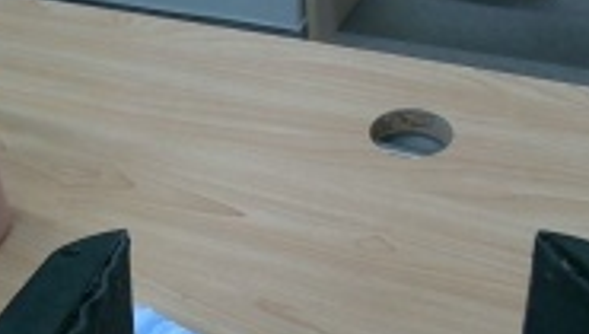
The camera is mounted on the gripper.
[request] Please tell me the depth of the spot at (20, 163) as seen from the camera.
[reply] From where the picture was taken, the spot at (20, 163) is about 0.418 m away.
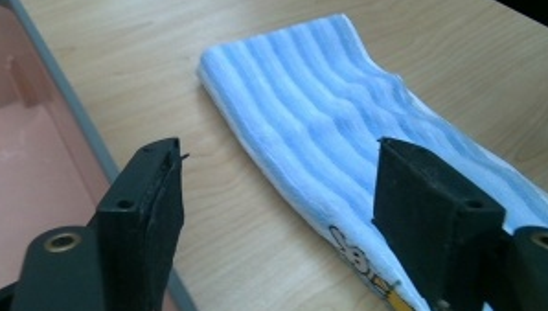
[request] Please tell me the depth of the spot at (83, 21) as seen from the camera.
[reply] From where the picture was taken, the spot at (83, 21) is about 0.338 m away.
